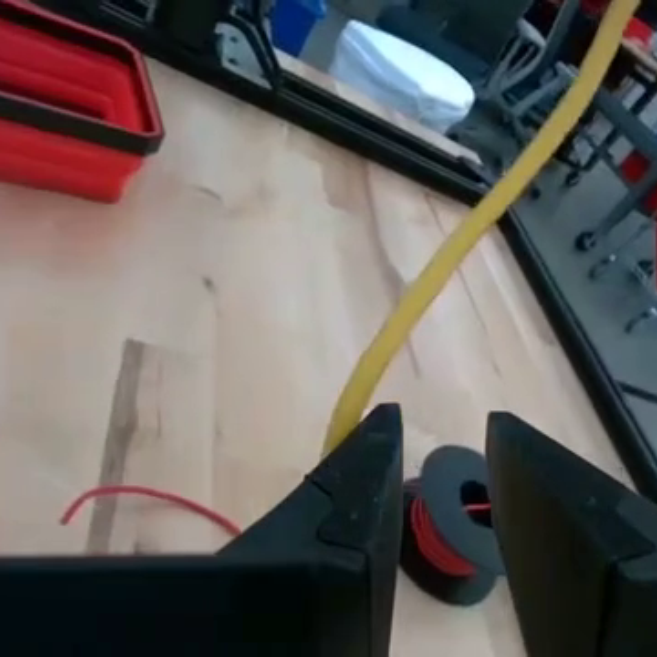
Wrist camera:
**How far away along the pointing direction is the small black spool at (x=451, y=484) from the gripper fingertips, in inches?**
5.5 in forward.

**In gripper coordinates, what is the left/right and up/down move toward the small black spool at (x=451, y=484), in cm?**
Move the gripper 1.7 cm right and 10.9 cm down.

